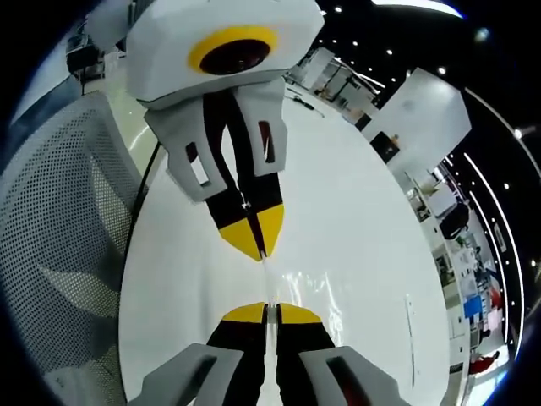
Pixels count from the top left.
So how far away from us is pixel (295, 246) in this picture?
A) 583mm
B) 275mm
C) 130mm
B
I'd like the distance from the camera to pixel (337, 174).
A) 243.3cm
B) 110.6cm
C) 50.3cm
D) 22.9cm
C
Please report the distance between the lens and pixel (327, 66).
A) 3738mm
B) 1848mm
A
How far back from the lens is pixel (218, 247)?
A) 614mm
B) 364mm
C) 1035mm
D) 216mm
D
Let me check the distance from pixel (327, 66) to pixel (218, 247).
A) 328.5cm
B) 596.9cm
B
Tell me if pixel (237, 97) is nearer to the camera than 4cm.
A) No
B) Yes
A
